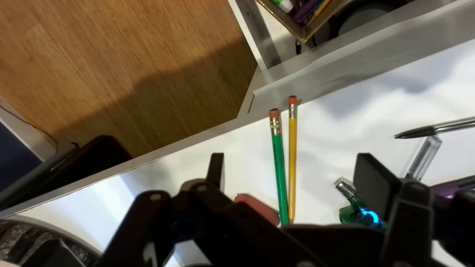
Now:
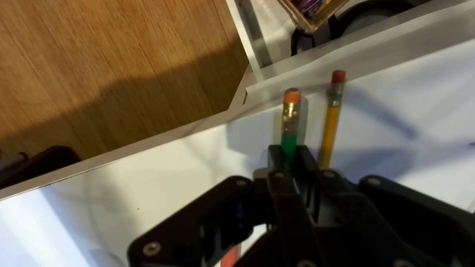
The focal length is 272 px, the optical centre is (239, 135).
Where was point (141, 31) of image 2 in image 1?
[165, 29]
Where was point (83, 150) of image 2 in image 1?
[123, 137]
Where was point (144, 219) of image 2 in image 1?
hidden
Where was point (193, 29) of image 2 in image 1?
[211, 24]
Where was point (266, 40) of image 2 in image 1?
[273, 39]
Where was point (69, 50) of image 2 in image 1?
[105, 52]
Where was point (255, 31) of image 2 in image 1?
[263, 31]
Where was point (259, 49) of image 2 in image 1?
[267, 47]
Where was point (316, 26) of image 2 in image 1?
[306, 38]
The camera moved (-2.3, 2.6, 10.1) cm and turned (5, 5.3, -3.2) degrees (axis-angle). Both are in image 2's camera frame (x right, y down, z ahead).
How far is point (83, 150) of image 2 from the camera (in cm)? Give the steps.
Match in image 1: (123, 137)
Lens distortion: small
With the camera's turn undone = (123, 137) rotated by (-5, -5.3, 3.2) degrees = (91, 154)
Shift in x = 91 − 83 = 8 px, too small to triangulate
Depth by eye ≈ 108.3 cm
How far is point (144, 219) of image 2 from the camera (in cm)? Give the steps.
Match in image 1: hidden, so can't triangulate
Depth by eye ≈ 22.0 cm
